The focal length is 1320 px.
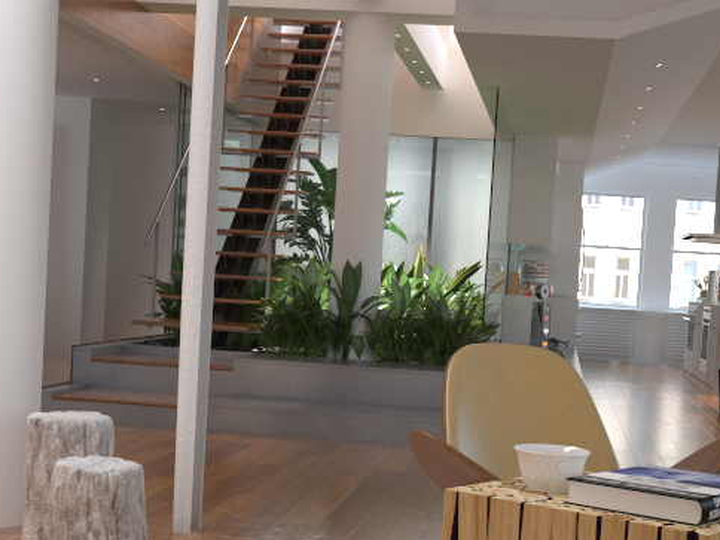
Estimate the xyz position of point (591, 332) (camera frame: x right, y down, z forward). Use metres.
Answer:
(2.99, 0.81, 16.92)

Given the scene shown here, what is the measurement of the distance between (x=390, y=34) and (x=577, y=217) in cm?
630

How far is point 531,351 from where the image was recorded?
4.01 m

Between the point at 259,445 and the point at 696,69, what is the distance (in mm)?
4396

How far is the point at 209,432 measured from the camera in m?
7.28

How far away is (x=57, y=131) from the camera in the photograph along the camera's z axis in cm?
1218

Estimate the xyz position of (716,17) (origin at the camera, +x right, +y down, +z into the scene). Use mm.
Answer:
(1977, -1400, 7325)

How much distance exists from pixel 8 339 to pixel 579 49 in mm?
4198

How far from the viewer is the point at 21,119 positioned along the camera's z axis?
14.6 ft

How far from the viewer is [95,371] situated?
26.5ft

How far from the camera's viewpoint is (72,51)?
9.48 meters

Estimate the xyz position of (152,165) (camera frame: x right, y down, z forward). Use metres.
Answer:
(-2.06, -1.03, 13.36)

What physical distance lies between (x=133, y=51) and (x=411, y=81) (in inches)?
175

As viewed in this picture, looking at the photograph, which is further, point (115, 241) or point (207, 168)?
point (115, 241)

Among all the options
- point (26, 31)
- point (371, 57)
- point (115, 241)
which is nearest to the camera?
point (26, 31)

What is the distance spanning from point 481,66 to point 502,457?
4930mm

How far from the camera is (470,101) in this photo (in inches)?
499

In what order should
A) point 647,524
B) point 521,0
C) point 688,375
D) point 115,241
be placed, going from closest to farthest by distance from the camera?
point 647,524 < point 521,0 < point 115,241 < point 688,375

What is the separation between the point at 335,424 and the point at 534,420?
11.3ft

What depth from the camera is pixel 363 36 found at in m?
8.50

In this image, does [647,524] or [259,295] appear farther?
[259,295]

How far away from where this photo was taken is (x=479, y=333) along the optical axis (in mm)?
8618
